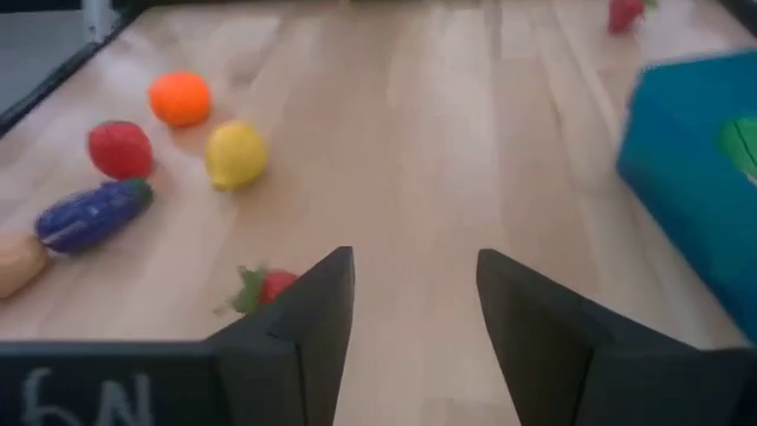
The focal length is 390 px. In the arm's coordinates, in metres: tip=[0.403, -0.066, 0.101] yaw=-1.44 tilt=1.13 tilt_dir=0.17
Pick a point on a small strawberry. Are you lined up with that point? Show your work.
Small strawberry: at (266, 288)
Where the gripper would land, going straight down: (416, 404)
Gap right in the image ≈ -0.079 m
Gap up in the image ≈ 0.053 m
Image right, in the arm's axes = (cos(yaw), sin(yaw)) = (cos(-1.44), sin(-1.44)) = (0.130, -0.991)
Image up, in the arm's axes = (-sin(yaw), cos(yaw)) = (0.991, 0.130)
Move = gap right × image right + gap up × image up = -0.079 × (0.130, -0.991) + 0.053 × (0.991, 0.130) = (0.042, 0.085) m
Target = tip + move = (0.403, -0.066) + (0.042, 0.085) = (0.445, 0.019) m
Distance to move = √(0.042² + 0.085²) = 0.095 m
Lined up (within 0.02 m)? 0.095 ≥ 0.02, so no
